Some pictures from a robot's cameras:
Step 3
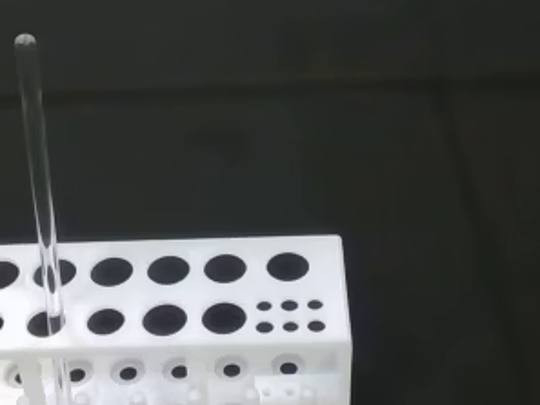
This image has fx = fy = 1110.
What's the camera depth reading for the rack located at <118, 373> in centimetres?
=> 55.9 centimetres
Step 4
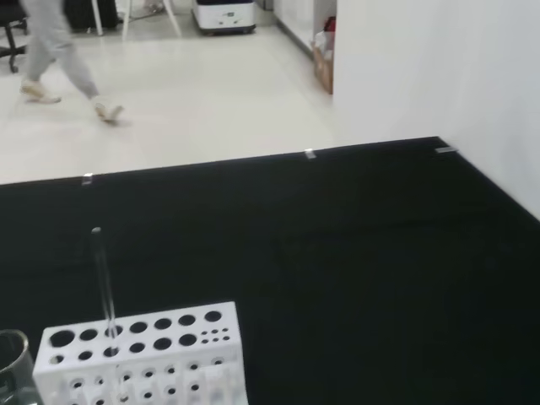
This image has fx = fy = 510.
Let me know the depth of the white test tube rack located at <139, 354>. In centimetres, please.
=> 57.9 centimetres
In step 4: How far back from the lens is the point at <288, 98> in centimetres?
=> 323.2 centimetres
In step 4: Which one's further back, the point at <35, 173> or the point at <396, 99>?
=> the point at <35, 173>
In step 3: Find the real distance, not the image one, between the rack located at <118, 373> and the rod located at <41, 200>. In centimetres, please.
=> 11.1 centimetres
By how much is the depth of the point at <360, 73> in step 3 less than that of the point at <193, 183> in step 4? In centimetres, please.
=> 28.3 centimetres
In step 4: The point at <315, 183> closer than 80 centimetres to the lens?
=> no
